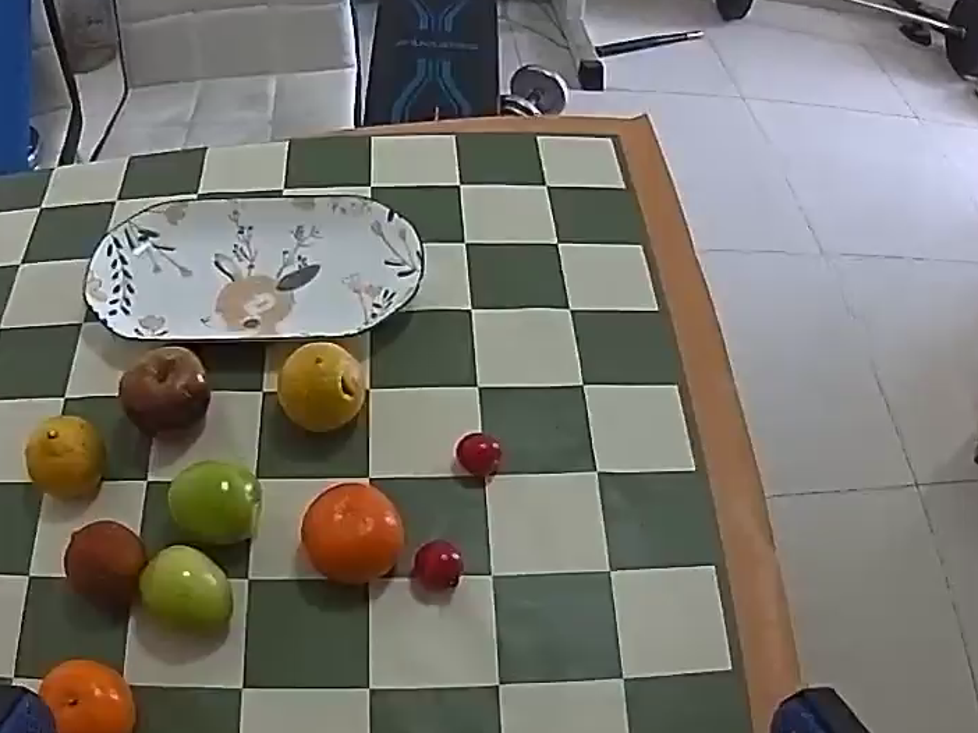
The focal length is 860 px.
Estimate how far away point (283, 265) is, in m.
0.70
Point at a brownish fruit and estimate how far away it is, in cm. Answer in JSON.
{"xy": [165, 390], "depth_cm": 58.1}
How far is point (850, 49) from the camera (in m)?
2.27
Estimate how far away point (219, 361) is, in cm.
66.1
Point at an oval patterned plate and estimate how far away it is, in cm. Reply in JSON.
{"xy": [226, 265], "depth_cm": 70.4}
